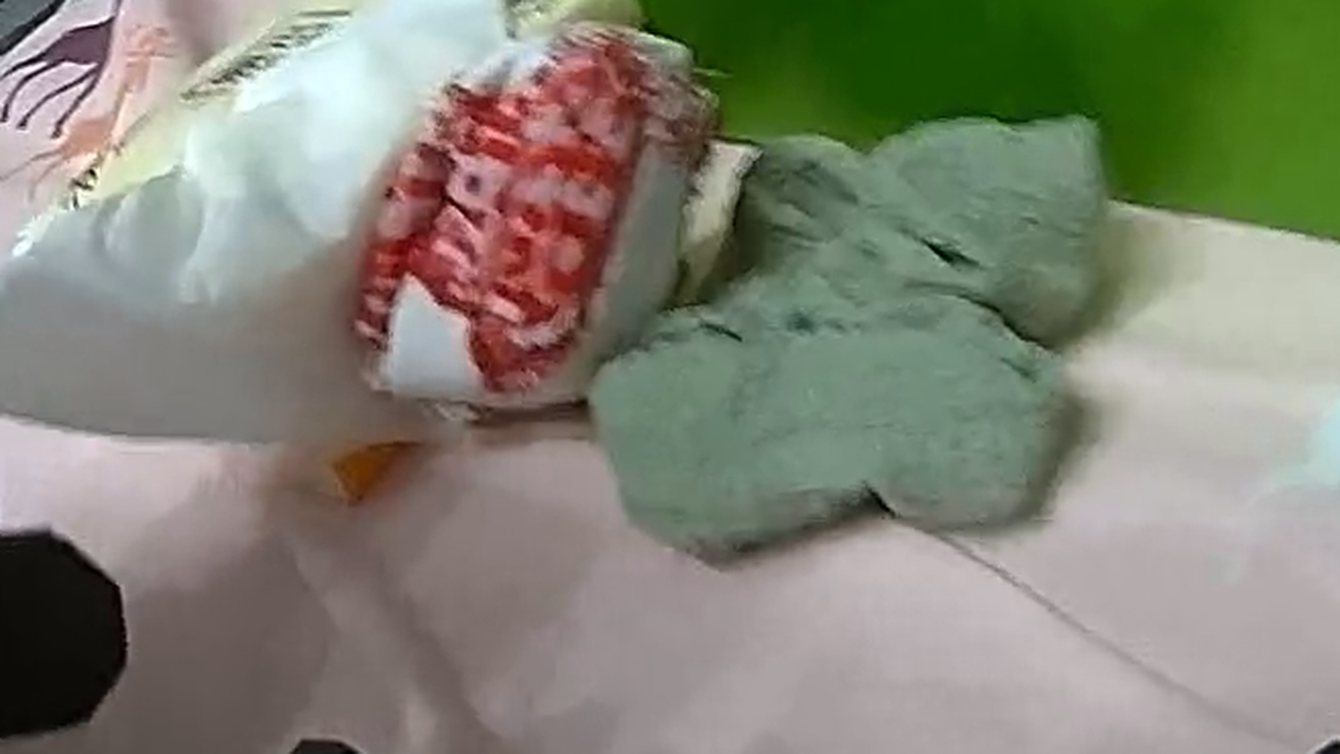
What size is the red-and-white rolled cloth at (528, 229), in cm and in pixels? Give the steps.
Physical span ≈ 6.7 cm
Endpoints: (478, 414), (585, 21)
Span in the image = √((585 − 478)² + (414 − 21)²) = 407 px
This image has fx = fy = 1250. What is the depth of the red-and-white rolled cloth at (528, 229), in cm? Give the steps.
Distance = focal length × physical span ÷ span in the image = 1250 × 6.7 ÷ 407 = 20.6 cm
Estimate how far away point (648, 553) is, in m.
0.196
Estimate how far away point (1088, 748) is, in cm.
16.3
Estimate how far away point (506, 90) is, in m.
0.193
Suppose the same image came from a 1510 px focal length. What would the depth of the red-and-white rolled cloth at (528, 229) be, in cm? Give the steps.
Distance = focal length × physical span ÷ span in the image = 1510 × 6.7 ÷ 407 = 24.9 cm
